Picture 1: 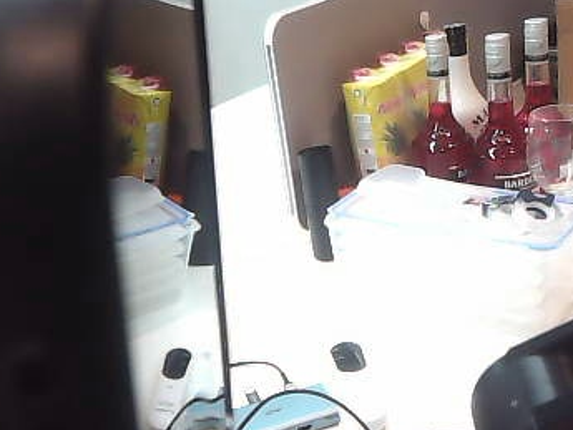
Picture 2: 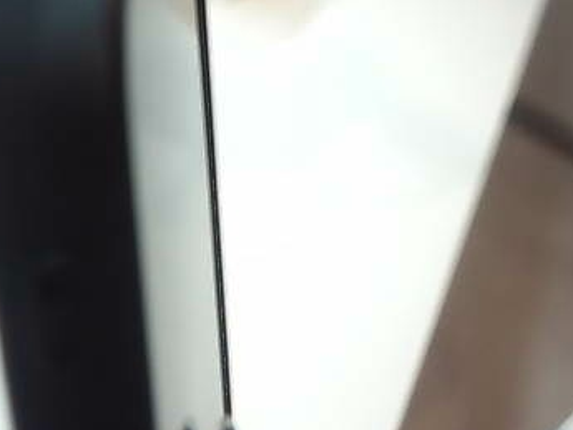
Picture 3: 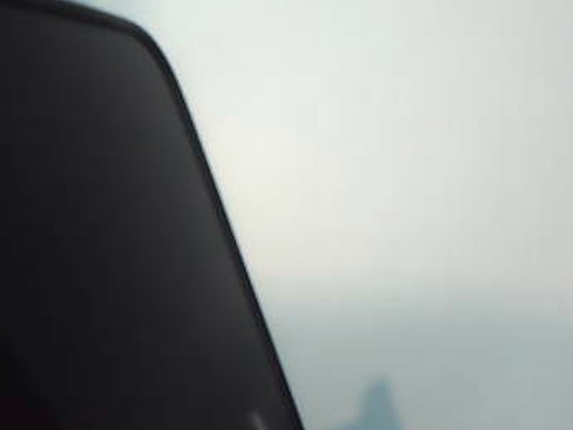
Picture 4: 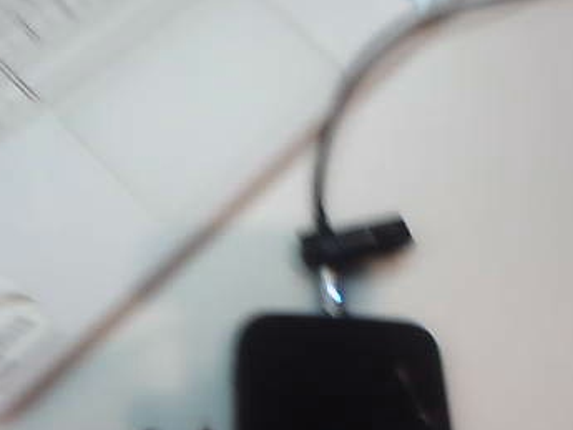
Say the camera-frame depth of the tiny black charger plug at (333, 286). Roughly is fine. Around 31 centimeters.
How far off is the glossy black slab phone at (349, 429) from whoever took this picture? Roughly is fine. It's roughly 28 centimeters from the lens.
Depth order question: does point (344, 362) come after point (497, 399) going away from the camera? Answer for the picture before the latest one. No
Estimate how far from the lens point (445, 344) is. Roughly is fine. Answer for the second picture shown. About 164 centimeters.
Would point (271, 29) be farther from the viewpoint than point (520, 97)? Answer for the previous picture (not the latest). No
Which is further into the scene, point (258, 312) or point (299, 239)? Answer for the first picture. Point (299, 239) is the more distant one.
